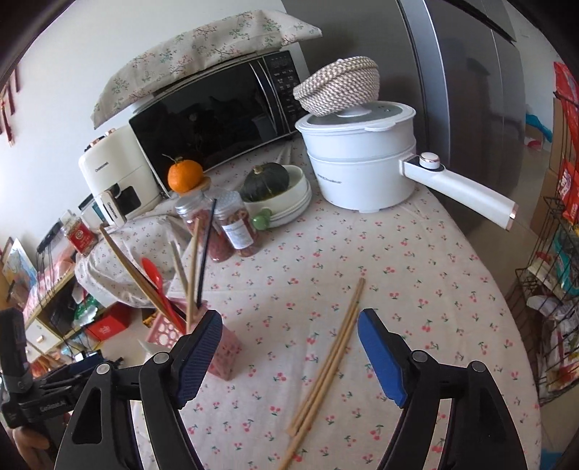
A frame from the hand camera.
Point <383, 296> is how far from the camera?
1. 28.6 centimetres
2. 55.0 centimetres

1. 28.6 centimetres

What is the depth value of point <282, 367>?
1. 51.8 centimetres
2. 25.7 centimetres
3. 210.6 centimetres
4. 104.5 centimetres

2. 25.7 centimetres

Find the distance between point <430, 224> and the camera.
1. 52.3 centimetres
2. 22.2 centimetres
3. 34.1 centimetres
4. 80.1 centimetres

3. 34.1 centimetres

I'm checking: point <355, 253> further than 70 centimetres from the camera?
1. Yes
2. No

2. No

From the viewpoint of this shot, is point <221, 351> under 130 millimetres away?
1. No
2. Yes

1. No

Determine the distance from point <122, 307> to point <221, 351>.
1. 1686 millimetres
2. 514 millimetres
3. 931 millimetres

3. 931 millimetres

